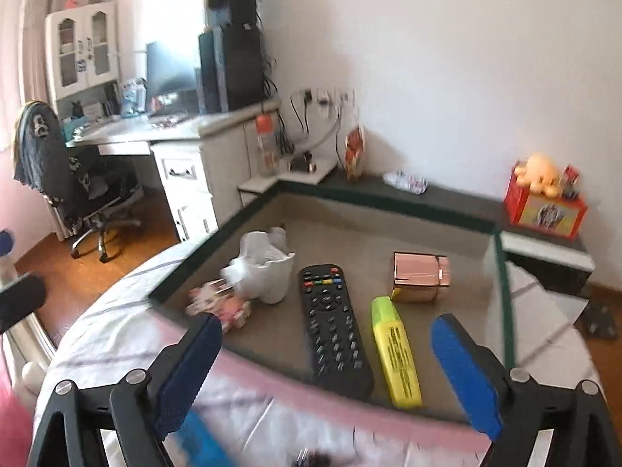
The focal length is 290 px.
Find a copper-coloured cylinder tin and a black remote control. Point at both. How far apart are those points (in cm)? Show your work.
Copper-coloured cylinder tin: pixel (419, 277), depth: about 24.3 cm
Black remote control: pixel (332, 321), depth: about 23.3 cm
Difference in the image plane: about 8.4 cm
Depth difference = 24.3 - 23.3 = 1.0 cm
Distance = sqrt(difference in the image plane^2 + depth difference^2) = sqrt(8.4^2 + 1.0^2) = 8.5 cm
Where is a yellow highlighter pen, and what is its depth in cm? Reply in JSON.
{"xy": [396, 352], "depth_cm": 20.8}
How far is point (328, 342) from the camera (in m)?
0.215
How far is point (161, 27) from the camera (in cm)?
122.0
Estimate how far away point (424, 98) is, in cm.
102.7
